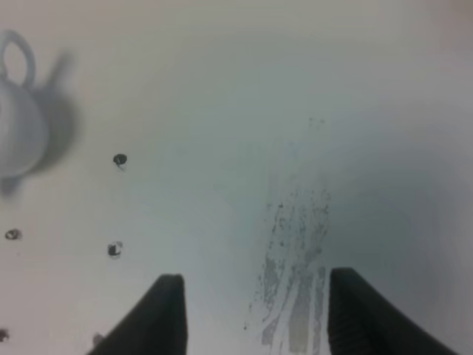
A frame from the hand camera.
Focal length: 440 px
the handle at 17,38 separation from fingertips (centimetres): 35.4
